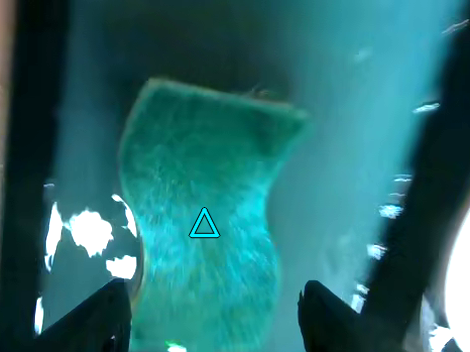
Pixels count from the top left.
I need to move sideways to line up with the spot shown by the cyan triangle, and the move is 4mm left.
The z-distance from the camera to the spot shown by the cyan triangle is 136mm.
